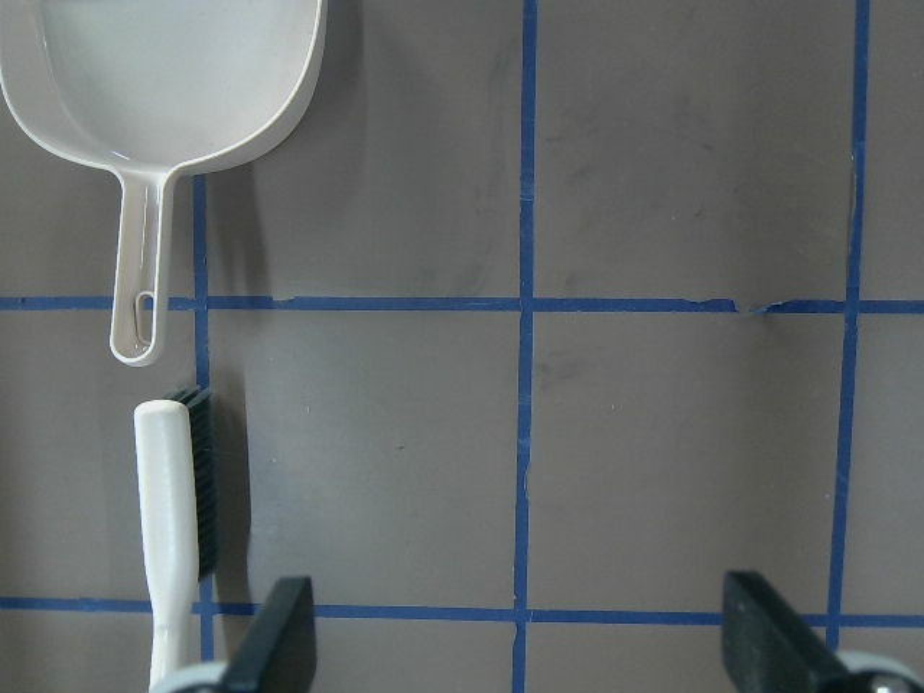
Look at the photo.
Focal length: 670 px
How far forward must the end effector still travel before its fingertips come level with the handle @ (142, 263)? (in cm)
29.2
you need to point at the handle @ (142, 263) - up or down in your camera picture?
up
Where does the handle @ (142, 263) sit, left or right, with respect to the gripper?
left
